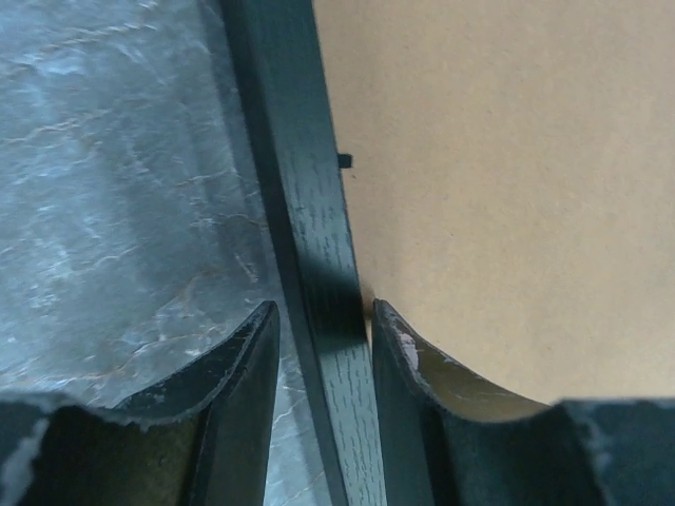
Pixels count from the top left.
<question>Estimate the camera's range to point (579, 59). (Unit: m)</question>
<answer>Point (579, 59) sits 0.167 metres from the camera.</answer>
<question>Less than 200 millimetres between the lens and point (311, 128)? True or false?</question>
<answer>true</answer>
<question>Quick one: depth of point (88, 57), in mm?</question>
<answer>The camera is separated from point (88, 57) by 119 millimetres.</answer>
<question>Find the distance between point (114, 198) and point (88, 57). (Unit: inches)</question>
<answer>Straight-line distance, point (114, 198) to point (88, 57): 1.5 inches.</answer>
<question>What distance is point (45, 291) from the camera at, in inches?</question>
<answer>The distance between the lens and point (45, 291) is 5.1 inches.</answer>
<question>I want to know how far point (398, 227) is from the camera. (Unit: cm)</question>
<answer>Seen from the camera, point (398, 227) lies at a depth of 15.8 centimetres.</answer>
